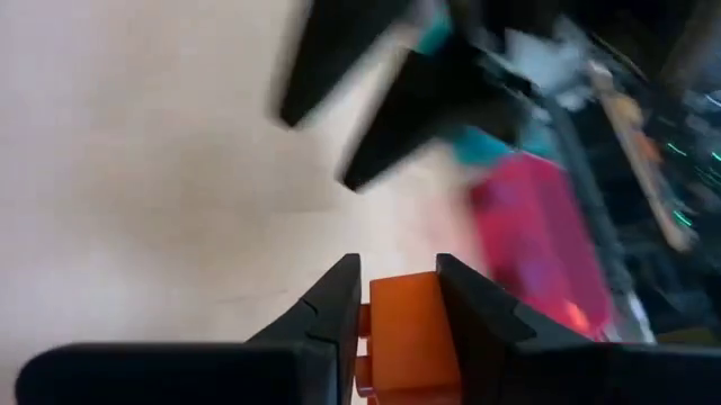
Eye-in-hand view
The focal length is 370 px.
Which of the spot at pixel (x=26, y=194) and the orange block at pixel (x=408, y=330) is at the greater distance from the camera?
The spot at pixel (x=26, y=194).
Which sits closer to the camera, the spot at pixel (x=325, y=144) or the spot at pixel (x=576, y=291), in this frame?
The spot at pixel (x=325, y=144).
In terms of depth, which comes first from the camera: the spot at pixel (x=320, y=323) or the spot at pixel (x=437, y=154)?
The spot at pixel (x=320, y=323).
Need depth of the spot at pixel (x=87, y=300) from the camera. Use metres.
0.139 meters.
What is the depth value of the spot at pixel (x=332, y=271)? Use metres.
0.092 meters.
